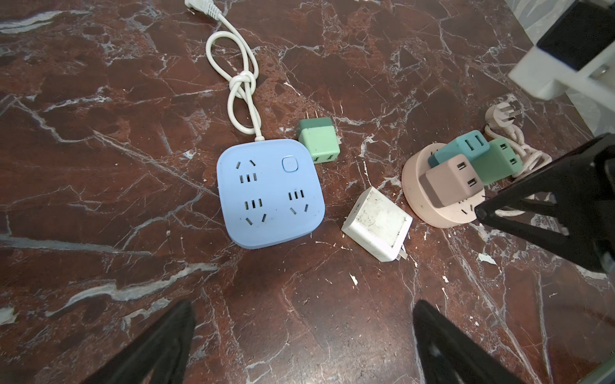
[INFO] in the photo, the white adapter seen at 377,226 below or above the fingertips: above
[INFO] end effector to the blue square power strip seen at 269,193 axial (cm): 13
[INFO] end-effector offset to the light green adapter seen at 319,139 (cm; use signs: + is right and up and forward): (+2, +3, +18)
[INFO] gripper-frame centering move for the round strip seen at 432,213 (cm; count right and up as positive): (+15, -5)
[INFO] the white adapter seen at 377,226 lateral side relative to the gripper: right
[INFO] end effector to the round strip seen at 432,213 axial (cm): 15
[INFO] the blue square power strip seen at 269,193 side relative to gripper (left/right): left
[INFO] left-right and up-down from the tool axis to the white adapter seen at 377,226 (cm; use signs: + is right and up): (+8, -4)
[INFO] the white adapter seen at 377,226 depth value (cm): 22
